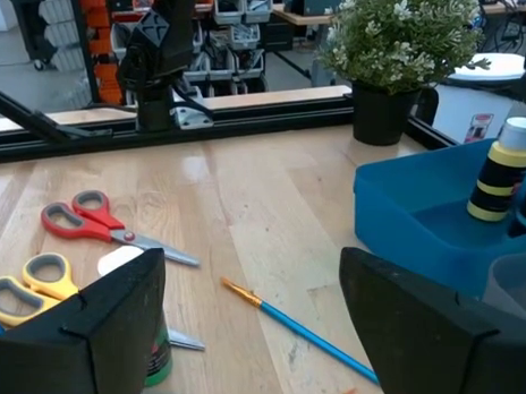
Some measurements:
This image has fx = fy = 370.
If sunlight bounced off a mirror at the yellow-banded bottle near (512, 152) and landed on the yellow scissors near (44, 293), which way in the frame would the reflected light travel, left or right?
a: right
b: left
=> b
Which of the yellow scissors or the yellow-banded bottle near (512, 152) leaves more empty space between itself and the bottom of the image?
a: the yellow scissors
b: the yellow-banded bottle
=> b
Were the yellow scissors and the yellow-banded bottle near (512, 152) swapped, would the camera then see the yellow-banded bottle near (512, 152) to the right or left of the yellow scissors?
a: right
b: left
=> b
